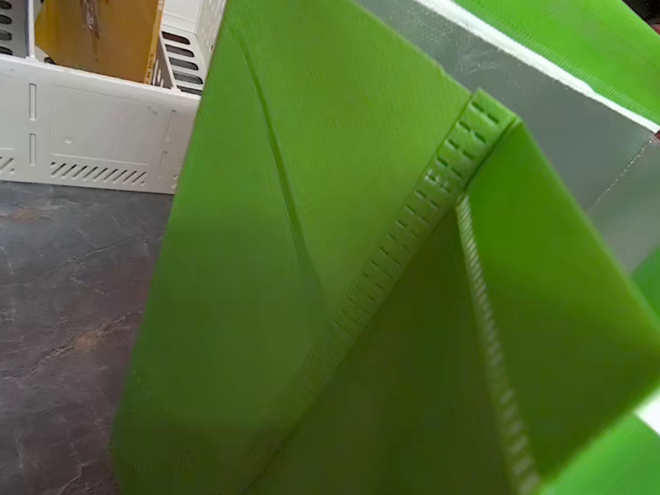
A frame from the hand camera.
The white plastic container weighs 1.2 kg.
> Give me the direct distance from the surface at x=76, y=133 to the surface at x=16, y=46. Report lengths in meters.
0.156
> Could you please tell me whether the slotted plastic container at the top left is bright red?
The slotted plastic container at the top left is actually white, not bright red.
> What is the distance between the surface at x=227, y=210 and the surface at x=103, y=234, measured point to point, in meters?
0.257
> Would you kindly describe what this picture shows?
A close-up view of a large green fabric item with stitched seams and a grey and white section, on or above a dark marbled surface, with a white slotted plastic container behind it.
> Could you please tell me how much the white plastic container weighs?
It weighs 1.2 kg.
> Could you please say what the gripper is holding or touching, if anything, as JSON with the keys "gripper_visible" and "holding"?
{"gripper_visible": false, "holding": null}
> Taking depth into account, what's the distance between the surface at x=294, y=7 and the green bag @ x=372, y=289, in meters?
0.060
